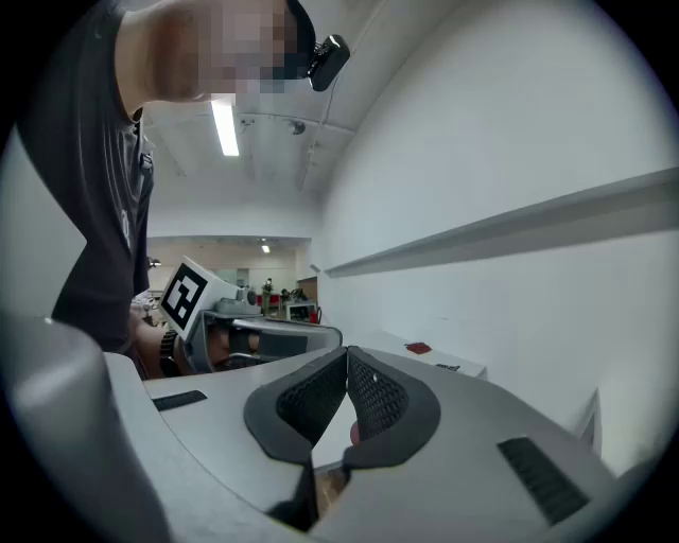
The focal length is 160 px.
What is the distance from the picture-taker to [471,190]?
51.0 centimetres

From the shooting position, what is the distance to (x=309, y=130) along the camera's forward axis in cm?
144.7

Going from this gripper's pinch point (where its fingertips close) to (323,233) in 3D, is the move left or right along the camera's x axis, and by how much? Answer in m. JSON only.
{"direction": "left", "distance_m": 0.280}

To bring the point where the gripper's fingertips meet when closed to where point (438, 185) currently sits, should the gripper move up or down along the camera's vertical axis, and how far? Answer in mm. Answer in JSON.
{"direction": "up", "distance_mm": 459}

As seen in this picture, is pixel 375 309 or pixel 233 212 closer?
pixel 375 309

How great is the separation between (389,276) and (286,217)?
6.406 ft

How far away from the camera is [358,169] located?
56.15 inches

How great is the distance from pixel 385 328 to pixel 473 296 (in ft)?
2.495

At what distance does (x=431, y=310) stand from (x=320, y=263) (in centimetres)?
195.0

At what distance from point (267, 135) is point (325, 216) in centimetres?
134.5

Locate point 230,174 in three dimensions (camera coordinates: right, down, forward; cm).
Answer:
(-178.1, -151.9, 205.7)

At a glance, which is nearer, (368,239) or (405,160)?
(405,160)

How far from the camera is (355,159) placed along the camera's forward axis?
1.469m

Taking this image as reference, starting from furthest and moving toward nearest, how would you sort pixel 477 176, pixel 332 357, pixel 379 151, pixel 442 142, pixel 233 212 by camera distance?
pixel 233 212 → pixel 379 151 → pixel 442 142 → pixel 477 176 → pixel 332 357

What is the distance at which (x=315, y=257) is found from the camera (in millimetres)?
2576

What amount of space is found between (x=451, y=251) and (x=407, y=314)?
513 millimetres

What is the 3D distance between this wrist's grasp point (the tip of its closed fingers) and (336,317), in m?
2.138

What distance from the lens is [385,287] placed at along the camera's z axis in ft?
4.132

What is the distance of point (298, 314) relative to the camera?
344.3cm

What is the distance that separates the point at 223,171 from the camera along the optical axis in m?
1.997

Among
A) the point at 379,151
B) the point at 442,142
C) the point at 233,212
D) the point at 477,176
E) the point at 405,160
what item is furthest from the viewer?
the point at 233,212

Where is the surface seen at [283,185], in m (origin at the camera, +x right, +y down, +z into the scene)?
(-0.973, -1.413, 2.439)

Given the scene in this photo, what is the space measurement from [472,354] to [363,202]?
1.328 meters

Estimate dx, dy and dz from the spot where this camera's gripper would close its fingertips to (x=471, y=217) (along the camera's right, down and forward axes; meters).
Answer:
(0.528, -0.257, 0.417)

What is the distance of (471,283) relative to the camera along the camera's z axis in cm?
64.4

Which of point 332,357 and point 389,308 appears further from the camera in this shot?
point 389,308

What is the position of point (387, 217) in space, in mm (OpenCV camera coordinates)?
(311, -341, 1027)
